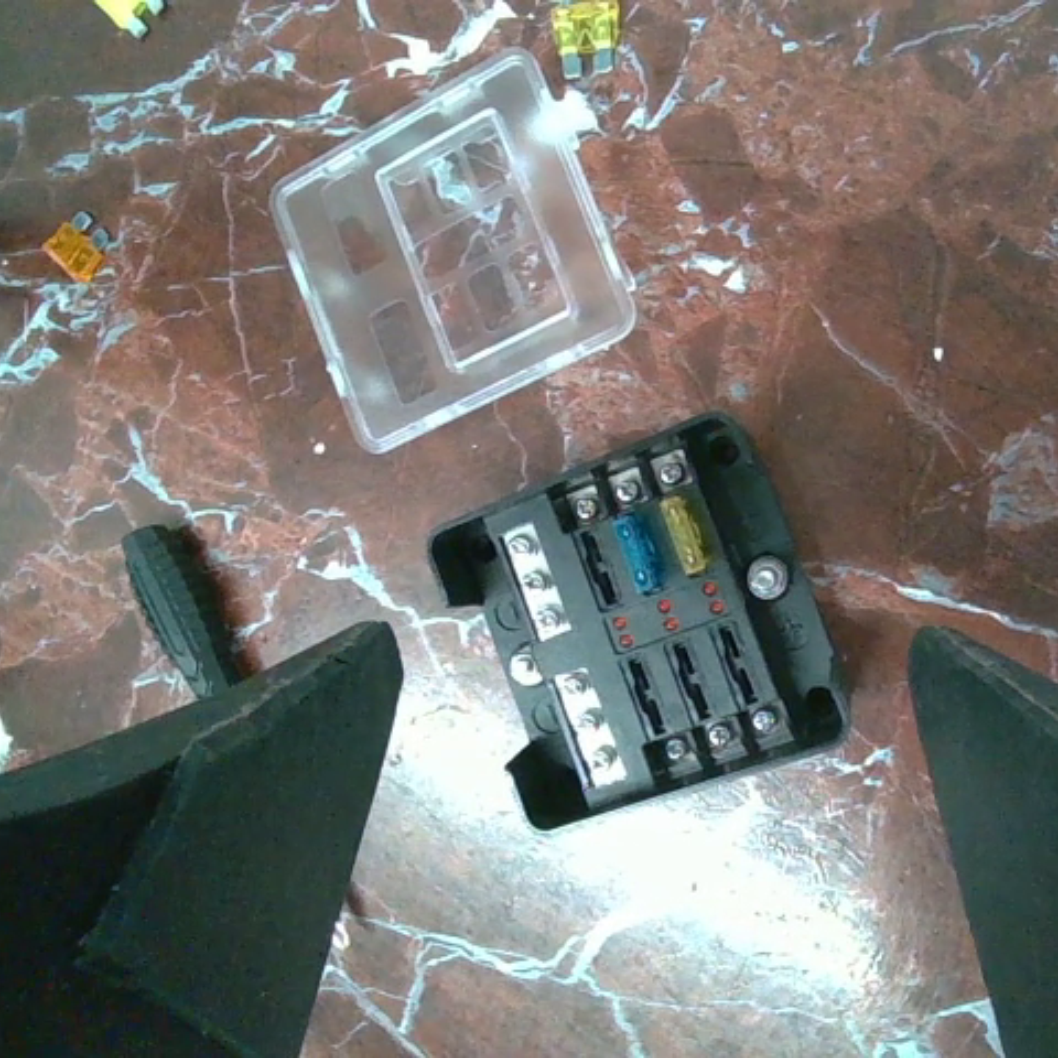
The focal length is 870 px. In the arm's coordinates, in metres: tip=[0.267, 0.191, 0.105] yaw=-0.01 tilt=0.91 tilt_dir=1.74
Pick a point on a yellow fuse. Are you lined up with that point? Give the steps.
Yellow fuse: at (688, 545)
Where the gripper would land, going straight down: (698, 612)
Error right in the image ~ -0.001 m
Error up in the image ~ 0.017 m
Image right, in the arm's axes = (cos(yaw), sin(yaw)) = (cos(-0.01), sin(-0.01)) = (1.000, -0.010)
Image up, in the arm's axes = (-sin(yaw), cos(yaw)) = (0.010, 1.000)
Move = error right * image right + error up * image up = -0.001 * (1.000, -0.010) + 0.017 * (0.010, 1.000) = (-0.001, 0.017) m
New position = tip + move = (0.267, 0.191) + (-0.001, 0.017) = (0.266, 0.208) m
Length of the move = sqrt((-0.001)**2 + 0.017**2) = 0.017 m
Lined up (within 0.02 m)? 0.017 < 0.02, so yes
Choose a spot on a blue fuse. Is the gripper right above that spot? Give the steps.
Blue fuse: at (640, 552)
Where the gripper would land, going straight down: (698, 612)
Error right in the image ~ -0.013 m
Error up in the image ~ 0.015 m
Image right, in the arm's axes = (cos(yaw), sin(yaw)) = (cos(-0.01), sin(-0.01)) = (1.000, -0.010)
Image up, in the arm's axes = (-sin(yaw), cos(yaw)) = (0.010, 1.000)
Move = error right * image right + error up * image up = -0.013 * (1.000, -0.010) + 0.015 * (0.010, 1.000) = (-0.013, 0.015) m
New position = tip + move = (0.267, 0.191) + (-0.013, 0.015) = (0.254, 0.206) m
Length of the move = sqrt((-0.013)**2 + 0.015**2) = 0.01985 m
Lined up (within 0.02 m)? 0.01985 < 0.02, so yes
